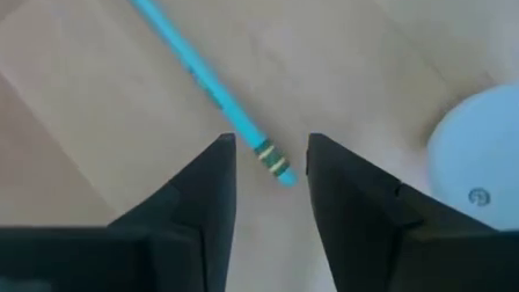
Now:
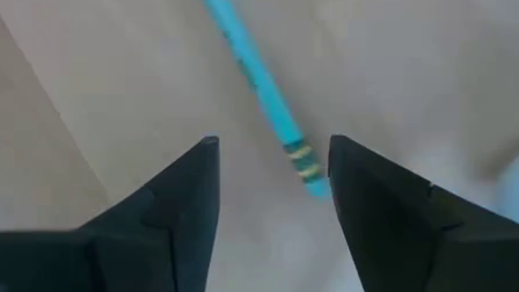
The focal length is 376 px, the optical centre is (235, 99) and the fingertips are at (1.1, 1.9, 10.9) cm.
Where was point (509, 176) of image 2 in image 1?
[435, 143]
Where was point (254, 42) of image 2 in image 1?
[212, 69]
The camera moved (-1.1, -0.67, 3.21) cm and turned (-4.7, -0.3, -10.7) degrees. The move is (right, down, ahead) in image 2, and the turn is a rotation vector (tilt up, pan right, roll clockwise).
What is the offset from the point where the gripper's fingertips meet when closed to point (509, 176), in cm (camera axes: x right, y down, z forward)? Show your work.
Match in image 1: (435, 143)
Lens distortion: small
Corrected for the turn = (435, 143) rotated by (4.7, 0.3, 10.7) degrees = (427, 148)
Shift in x = 427 − 509 = -82 px
Pixels from centre = 427 − 235 = 192 px
Depth = (focal length × move right − pixels from centre × move ahead) ÷ shift = (376 × (-1.1) − 192 × 3.21) ÷ (-82) = (-413.6 − 616.32) ÷ (-82) = -1029.92 ÷ (-82) = 12.6 cm
Right of the camera = (x − centre x) × depth ÷ focal length = (509 − 235) × 12.6 ÷ 376 = 9.2 cm
Down from the camera = (y − centre y) × depth ÷ focal length = (176 − 99) × 12.6 ÷ 376 = 2.6 cm
From the fingertips = (right, down, depth) − fingertips = (9.2, 2.6, 12.6) − (1.1, 1.9, 10.9) = (8.1, 0.7, 1.7) cm
Is that point where the fingertips would close? no
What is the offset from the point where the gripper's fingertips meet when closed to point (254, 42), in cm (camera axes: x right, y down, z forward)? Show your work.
Match in image 1: (212, 69)
Lens distortion: small
Corrected for the turn = (212, 69) rotated by (4.7, 0.3, 10.7) degrees = (223, 34)
Shift in x = 223 − 254 = -31 px
Pixels from centre = 223 − 235 = -12 px
Depth = (focal length × move right − pixels from centre × move ahead) ÷ shift = (376 × (-1.1) − (-12) × 3.21) ÷ (-31) = (-413.6 − (-38.52)) ÷ (-31) = -375.08 ÷ (-31) = 12.1 cm
Right of the camera = (x − centre x) × depth ÷ focal length = (254 − 235) × 12.1 ÷ 376 = 0.6 cm
Down from the camera = (y − centre y) × depth ÷ focal length = (42 − 99) × 12.1 ÷ 376 = -1.8 cm
From the fingertips = (right, down, depth) − fingertips = (0.6, -1.8, 12.1) − (1.1, 1.9, 10.9) = (-0.5, -3.7, 1.2) cm
Is that point where the fingertips would close? no
